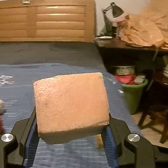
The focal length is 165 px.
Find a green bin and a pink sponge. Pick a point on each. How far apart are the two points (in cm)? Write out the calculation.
Green bin: at (133, 96), depth ≈ 123.8 cm
Pink sponge: at (71, 104), depth ≈ 9.2 cm
Difference in the image plane ≈ 55.1 cm
Depth difference = 123.8 − 9.2 = 114.6 cm
Total distance = √(difference in the image plane² + depth difference²) = √(55.1² + 114.6²) = 127.2 cm
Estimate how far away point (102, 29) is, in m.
1.914
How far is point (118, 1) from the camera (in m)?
1.823
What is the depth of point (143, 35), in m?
1.376
